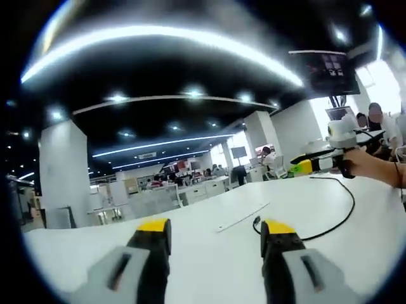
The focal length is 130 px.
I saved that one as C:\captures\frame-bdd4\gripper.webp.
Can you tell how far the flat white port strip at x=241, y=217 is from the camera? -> around 1.6 ft
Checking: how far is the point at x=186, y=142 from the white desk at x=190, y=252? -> around 17.5 ft
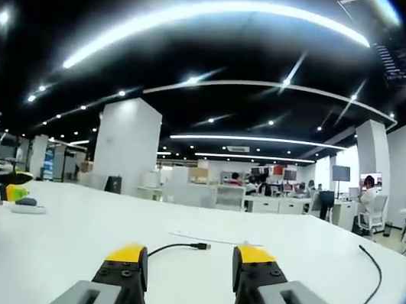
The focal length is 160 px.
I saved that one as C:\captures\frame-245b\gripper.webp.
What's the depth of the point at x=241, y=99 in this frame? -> around 12.1 ft
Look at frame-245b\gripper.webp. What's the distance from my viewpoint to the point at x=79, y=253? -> around 0.7 ft
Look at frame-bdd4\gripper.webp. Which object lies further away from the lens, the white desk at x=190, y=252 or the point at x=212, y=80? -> the point at x=212, y=80
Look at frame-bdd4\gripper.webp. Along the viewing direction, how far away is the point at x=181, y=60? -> around 6.3 ft
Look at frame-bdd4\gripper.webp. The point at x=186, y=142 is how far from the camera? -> around 18.0 ft
